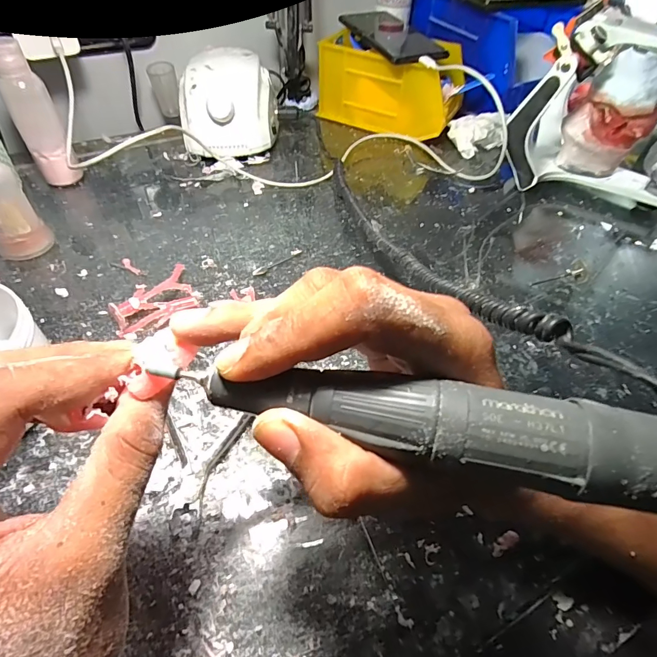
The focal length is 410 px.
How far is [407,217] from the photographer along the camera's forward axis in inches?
16.74

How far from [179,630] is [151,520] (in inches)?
2.20

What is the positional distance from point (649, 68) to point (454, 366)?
42.0 cm

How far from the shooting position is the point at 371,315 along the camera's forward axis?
110mm

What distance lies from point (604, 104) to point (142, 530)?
1.705 feet

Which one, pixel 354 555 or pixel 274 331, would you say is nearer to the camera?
pixel 274 331

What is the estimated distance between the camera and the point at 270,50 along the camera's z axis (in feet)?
1.80

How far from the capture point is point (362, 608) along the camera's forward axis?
0.21 meters

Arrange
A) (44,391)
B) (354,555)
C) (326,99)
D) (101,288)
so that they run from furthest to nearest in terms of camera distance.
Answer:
(326,99) > (101,288) > (354,555) > (44,391)

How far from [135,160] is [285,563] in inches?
17.82

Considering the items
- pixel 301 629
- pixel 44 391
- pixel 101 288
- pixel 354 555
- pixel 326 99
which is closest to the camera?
pixel 44 391

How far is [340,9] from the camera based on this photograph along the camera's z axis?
0.57m

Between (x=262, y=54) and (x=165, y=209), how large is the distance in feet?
0.94

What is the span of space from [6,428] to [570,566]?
0.26 metres

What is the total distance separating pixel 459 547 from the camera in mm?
224

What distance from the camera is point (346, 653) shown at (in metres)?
0.19

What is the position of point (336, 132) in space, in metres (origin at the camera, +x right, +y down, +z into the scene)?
(0.010, -0.258, 0.541)

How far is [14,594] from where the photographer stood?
0.354ft

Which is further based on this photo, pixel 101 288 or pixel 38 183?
pixel 38 183

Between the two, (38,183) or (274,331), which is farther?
(38,183)

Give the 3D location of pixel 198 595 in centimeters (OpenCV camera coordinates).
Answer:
(-6.5, 13.3, 20.5)

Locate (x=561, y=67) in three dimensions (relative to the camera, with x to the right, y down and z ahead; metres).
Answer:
(0.202, -0.227, 0.358)

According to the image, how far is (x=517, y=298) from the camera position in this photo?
35.5cm
